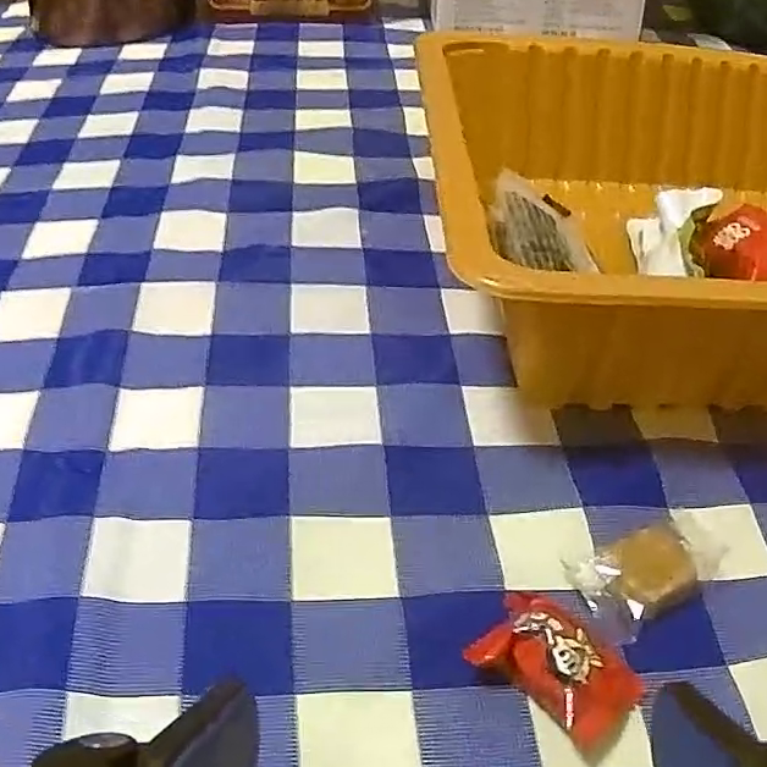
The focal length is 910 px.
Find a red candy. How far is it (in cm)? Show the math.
Location: (566, 671)
Edge pixels: (502, 624), (623, 718)
Size in the image = √((623 - 502)² + (718 - 624)²) = 153 px
Physical size ≈ 3.7 cm
Distance = focal length × physical size / size in the image = 910 × 3.7 / 153 = 22.0 cm
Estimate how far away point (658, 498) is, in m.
0.27
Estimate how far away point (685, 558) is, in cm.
24.0
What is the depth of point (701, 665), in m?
0.23
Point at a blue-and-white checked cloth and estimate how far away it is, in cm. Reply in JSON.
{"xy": [125, 395], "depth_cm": 27.5}
